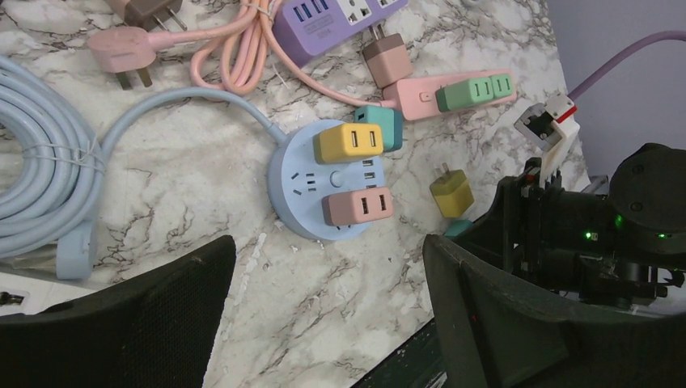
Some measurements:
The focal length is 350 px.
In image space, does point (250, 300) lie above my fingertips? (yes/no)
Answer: no
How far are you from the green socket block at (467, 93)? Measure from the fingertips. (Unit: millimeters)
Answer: 277
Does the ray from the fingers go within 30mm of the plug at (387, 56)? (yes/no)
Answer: no
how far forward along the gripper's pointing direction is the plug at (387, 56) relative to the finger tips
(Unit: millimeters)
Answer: 259
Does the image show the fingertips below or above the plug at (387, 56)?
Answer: below
